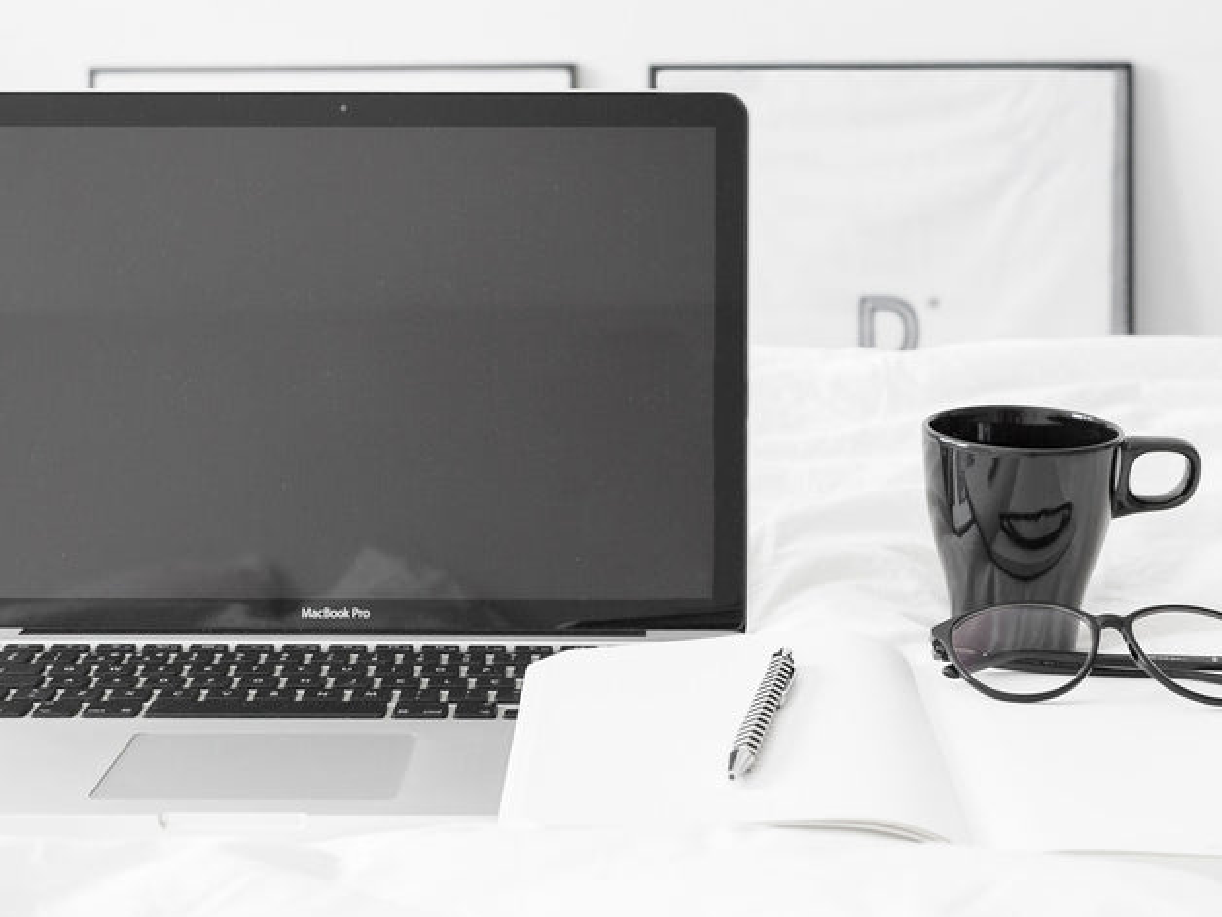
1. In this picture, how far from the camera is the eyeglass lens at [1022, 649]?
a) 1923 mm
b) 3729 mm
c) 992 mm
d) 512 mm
c
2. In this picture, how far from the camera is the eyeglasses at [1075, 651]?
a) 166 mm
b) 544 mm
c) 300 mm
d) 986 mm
d
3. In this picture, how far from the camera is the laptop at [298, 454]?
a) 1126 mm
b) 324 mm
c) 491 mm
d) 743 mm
a
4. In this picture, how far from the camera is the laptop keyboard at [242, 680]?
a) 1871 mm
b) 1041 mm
b
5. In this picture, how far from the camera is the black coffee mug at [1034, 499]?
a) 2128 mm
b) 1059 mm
b
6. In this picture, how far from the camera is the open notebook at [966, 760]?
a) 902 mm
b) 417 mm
a
